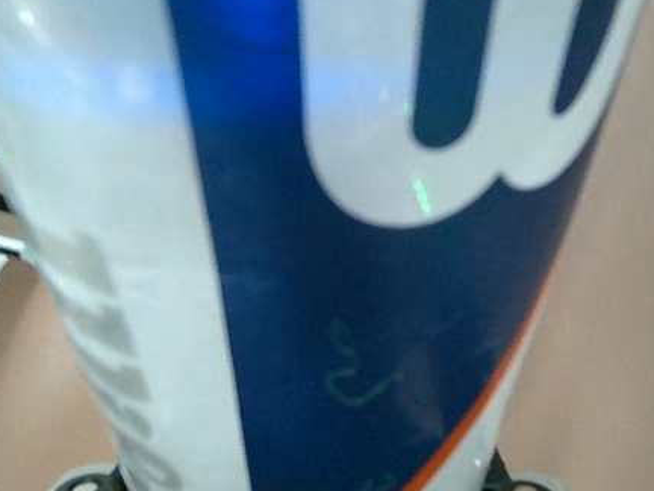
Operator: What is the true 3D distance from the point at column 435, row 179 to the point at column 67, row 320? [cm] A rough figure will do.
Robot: 5 centimeters
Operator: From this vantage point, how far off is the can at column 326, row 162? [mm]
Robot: 55 millimeters
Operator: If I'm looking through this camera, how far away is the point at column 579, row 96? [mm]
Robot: 62 millimeters
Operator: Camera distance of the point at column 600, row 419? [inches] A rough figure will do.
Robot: 12 inches
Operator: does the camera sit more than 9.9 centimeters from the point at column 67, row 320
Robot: No
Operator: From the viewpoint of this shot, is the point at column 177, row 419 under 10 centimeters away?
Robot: Yes
